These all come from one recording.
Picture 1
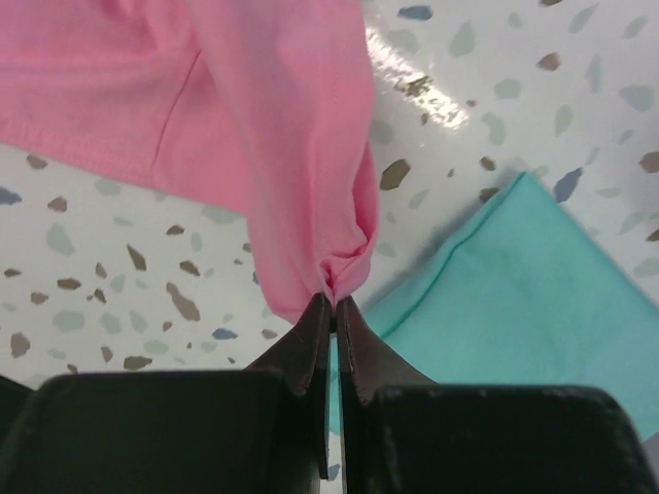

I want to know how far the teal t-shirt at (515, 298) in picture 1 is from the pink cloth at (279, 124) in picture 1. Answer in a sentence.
The actual distance between the teal t-shirt at (515, 298) in picture 1 and the pink cloth at (279, 124) in picture 1 is close to 17.3 cm.
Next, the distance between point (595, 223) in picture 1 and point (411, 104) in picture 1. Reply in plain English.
Straight-line distance, point (595, 223) in picture 1 to point (411, 104) in picture 1: 13.8 cm.
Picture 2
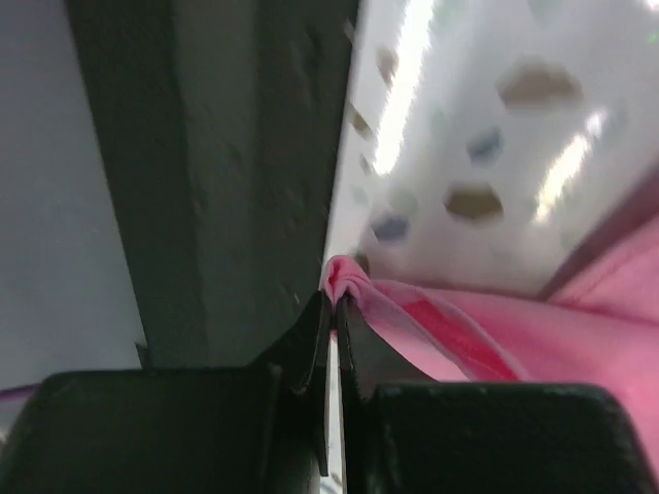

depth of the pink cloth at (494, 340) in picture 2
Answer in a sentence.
The camera sees the pink cloth at (494, 340) in picture 2 at a depth of 14.7 cm.
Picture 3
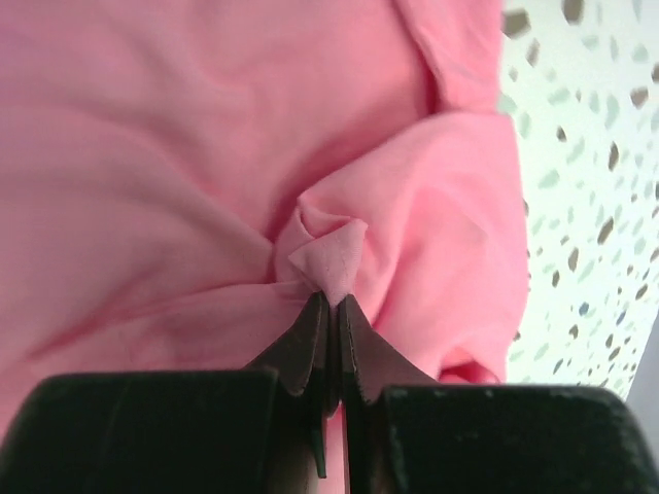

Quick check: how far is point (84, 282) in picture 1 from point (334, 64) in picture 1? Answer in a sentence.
Taking depth into account, point (84, 282) in picture 1 and point (334, 64) in picture 1 are 19.6 cm apart.
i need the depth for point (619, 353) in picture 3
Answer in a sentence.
From where the picture was taken, point (619, 353) in picture 3 is about 42.1 cm away.
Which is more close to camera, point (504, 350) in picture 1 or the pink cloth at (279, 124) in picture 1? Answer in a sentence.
For point (504, 350) in picture 1 versus the pink cloth at (279, 124) in picture 1, closer to the camera is the pink cloth at (279, 124) in picture 1.
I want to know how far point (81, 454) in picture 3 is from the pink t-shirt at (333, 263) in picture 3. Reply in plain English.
Straight-line distance, point (81, 454) in picture 3 to the pink t-shirt at (333, 263) in picture 3: 11.5 cm.
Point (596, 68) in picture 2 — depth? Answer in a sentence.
Seen from the camera, point (596, 68) in picture 2 lies at a depth of 10.5 cm.
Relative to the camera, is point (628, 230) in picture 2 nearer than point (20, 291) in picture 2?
yes
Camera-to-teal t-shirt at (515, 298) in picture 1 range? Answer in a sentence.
The camera sees the teal t-shirt at (515, 298) in picture 1 at a depth of 24.8 cm.
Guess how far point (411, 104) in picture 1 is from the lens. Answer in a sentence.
The depth at point (411, 104) in picture 1 is 21.3 cm.
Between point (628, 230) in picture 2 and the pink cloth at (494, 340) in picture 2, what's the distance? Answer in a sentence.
Taking depth into account, point (628, 230) in picture 2 and the pink cloth at (494, 340) in picture 2 are 5.6 cm apart.
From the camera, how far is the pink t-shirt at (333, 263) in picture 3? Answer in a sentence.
The range from the camera to the pink t-shirt at (333, 263) in picture 3 is 14.3 cm.
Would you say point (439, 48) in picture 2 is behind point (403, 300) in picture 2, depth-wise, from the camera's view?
no
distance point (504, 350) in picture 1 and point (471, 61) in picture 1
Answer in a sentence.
The real-world distance between point (504, 350) in picture 1 and point (471, 61) in picture 1 is approximately 17.5 cm.
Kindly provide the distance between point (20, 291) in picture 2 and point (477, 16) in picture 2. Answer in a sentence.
The 3D distance between point (20, 291) in picture 2 and point (477, 16) in picture 2 comes to 35.8 cm.
